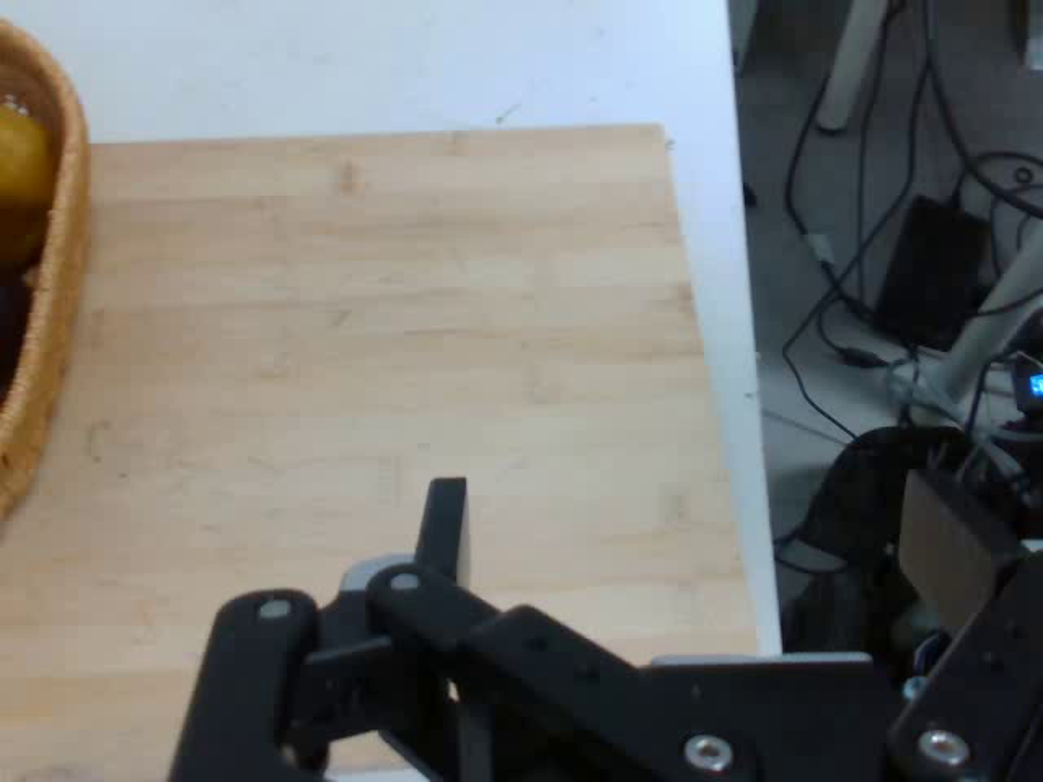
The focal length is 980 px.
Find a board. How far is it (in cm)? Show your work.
Pixel: (393, 326)
Edge pixels: (41, 465), (720, 443)
Span in pixels = √((720 − 41)² + (465 − 443)²) = 679 px
Actual span ≈ 33.0 cm
Depth = focal length × actual span ÷ span in pixels = 980 × 33.0 ÷ 679 = 47.6 cm
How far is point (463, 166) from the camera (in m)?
0.578
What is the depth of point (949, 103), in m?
1.473
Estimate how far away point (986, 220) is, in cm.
135.3
